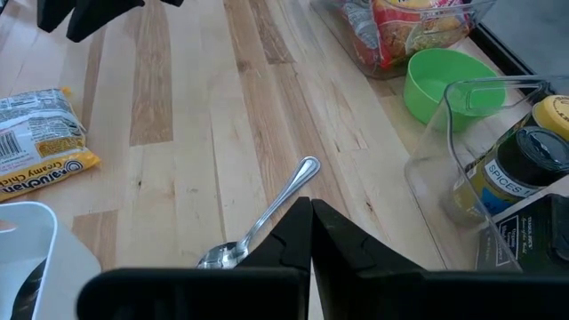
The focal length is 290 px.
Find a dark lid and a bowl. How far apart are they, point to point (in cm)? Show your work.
Dark lid: pixel (534, 150), depth ≈ 21.2 cm
Bowl: pixel (441, 67), depth ≈ 40.0 cm
Difference in the image plane ≈ 12.9 cm
Depth difference = 40.0 − 21.2 = 18.8 cm
Straight-line distance = √(difference in the image plane² + depth difference²) = √(12.9² + 18.8²) = 22.8 cm
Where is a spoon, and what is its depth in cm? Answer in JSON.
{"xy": [222, 258], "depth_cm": 23.6}
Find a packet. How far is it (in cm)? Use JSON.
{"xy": [46, 155], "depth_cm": 26.3}
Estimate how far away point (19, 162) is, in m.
0.254
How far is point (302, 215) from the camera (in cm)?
8.7
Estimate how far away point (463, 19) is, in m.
0.366
